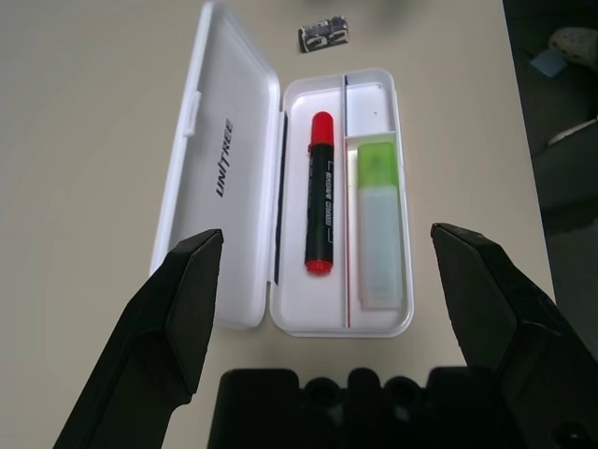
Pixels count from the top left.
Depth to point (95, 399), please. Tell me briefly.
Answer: Point (95, 399) sits about 6.4 centimeters away.
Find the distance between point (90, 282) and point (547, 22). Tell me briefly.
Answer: About 141.4 centimeters, straight-line.
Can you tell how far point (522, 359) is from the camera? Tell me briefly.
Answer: About 7.8 centimeters from the camera.
